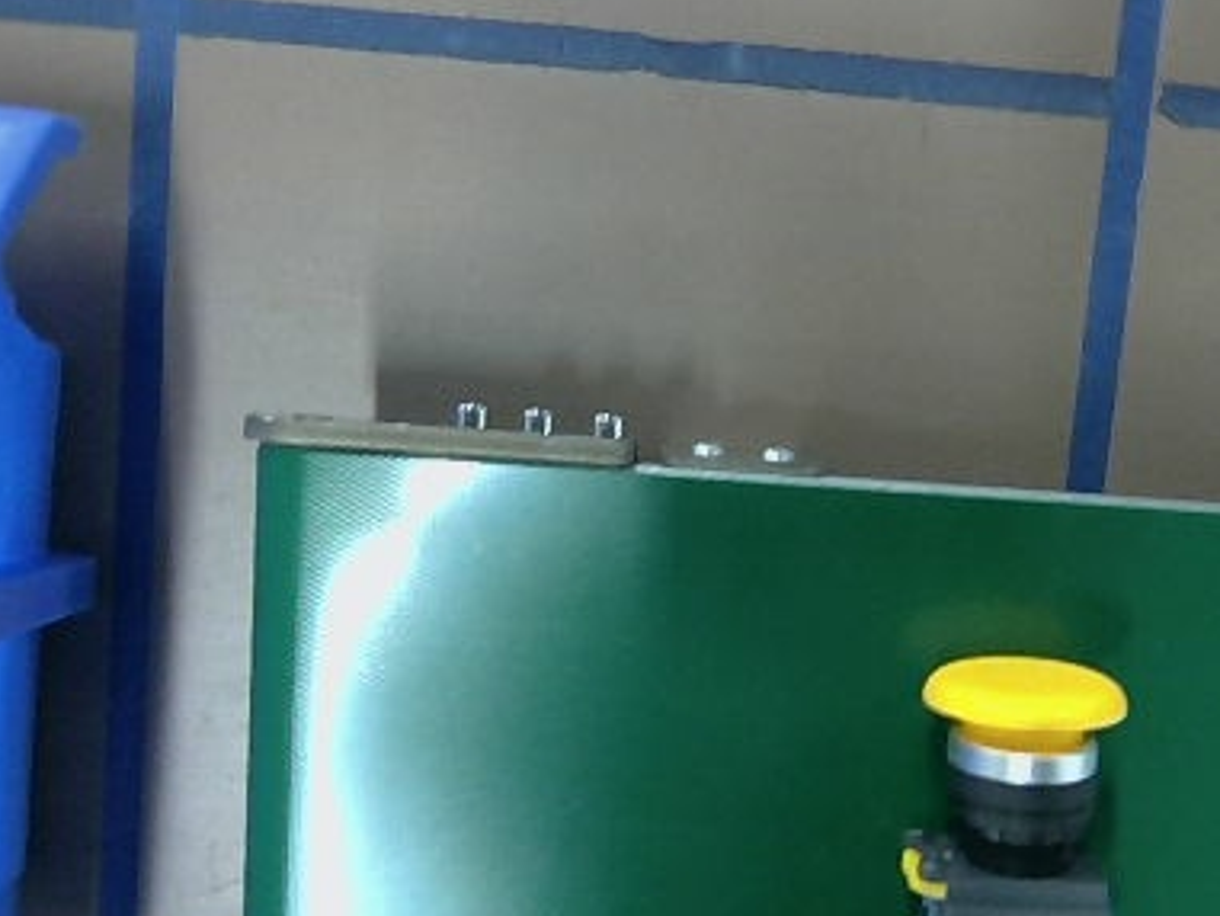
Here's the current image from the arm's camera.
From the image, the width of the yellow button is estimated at 0.8 inches.
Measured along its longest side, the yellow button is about 1.5 inches.
